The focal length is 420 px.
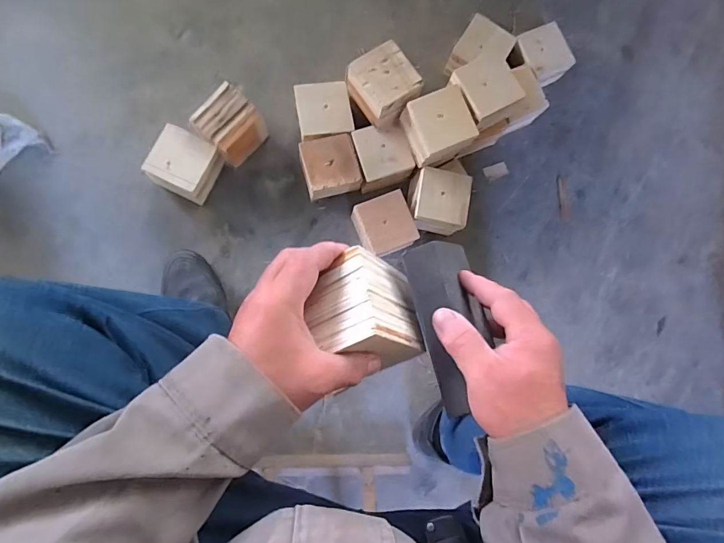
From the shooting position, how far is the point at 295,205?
0.79 m

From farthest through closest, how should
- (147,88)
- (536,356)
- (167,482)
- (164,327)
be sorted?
(147,88), (164,327), (536,356), (167,482)

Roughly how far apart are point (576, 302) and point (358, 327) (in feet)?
2.16

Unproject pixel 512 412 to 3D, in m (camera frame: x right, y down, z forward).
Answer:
(0.107, 0.100, 0.297)

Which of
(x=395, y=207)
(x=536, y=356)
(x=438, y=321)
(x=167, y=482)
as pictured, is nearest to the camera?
(x=167, y=482)

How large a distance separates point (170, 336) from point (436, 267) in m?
0.34

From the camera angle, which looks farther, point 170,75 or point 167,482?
point 170,75

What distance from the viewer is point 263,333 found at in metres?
0.29

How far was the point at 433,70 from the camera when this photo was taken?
2.800 feet

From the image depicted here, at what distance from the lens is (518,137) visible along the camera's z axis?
832 millimetres

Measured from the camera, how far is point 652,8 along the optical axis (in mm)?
888

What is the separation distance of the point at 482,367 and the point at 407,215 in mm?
449

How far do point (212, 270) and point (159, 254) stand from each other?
0.315 feet

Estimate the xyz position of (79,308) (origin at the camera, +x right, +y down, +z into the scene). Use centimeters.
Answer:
(-23.3, 3.1, 35.3)

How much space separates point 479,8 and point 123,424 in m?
0.97

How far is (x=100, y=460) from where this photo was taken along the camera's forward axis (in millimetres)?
246

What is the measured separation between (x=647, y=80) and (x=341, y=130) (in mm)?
658

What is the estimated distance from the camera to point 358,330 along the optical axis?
31.0 cm

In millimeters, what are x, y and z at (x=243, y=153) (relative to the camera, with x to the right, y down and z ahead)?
(-219, -218, 787)

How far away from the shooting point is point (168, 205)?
773 mm

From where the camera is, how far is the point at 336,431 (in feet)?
2.47

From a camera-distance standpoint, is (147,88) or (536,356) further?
(147,88)

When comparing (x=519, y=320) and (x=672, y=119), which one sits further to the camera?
(x=672, y=119)
